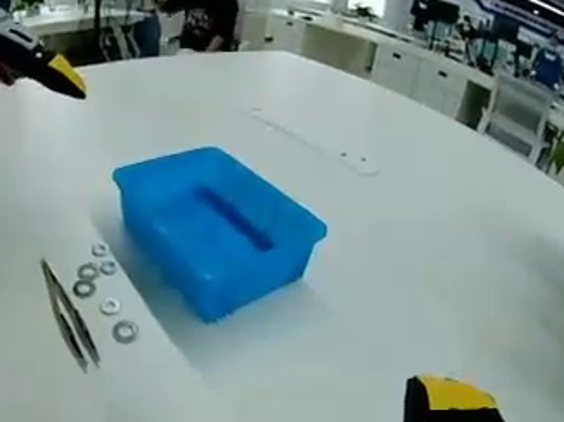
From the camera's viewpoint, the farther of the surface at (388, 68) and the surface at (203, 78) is the surface at (388, 68).
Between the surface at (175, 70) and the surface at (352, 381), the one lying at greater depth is the surface at (175, 70).
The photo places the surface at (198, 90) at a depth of 720 mm.
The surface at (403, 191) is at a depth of 507 mm.
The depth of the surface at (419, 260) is 379 mm.
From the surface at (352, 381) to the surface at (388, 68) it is 2759 mm.
